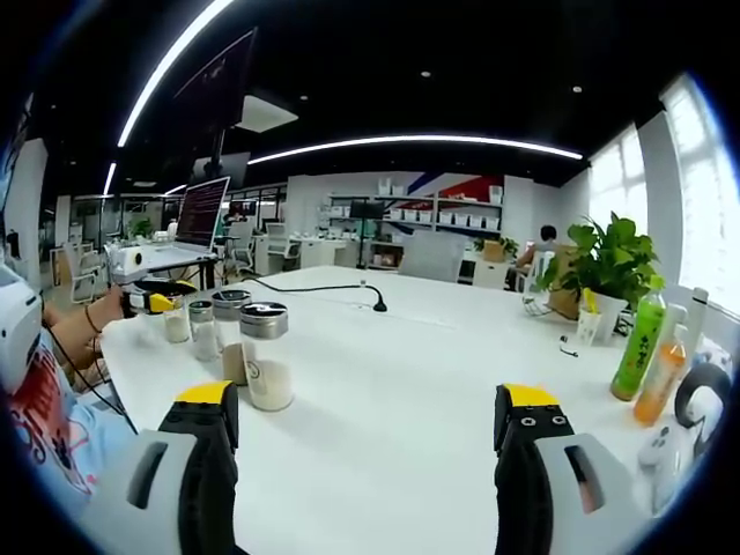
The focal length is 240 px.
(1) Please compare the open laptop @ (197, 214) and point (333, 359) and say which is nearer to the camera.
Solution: Point (333, 359) is closer.
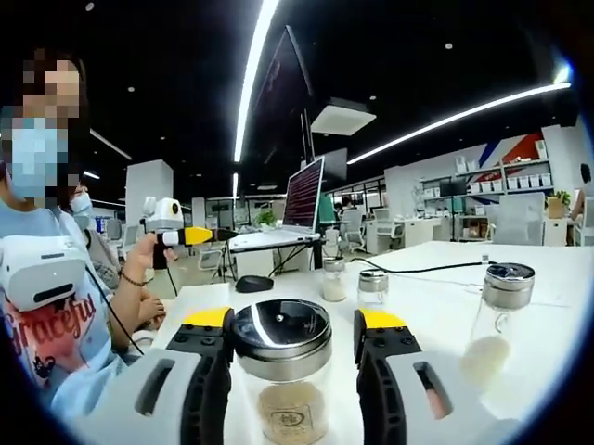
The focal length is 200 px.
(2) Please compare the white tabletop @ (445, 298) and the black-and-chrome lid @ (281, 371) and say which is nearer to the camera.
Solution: The black-and-chrome lid is closer.
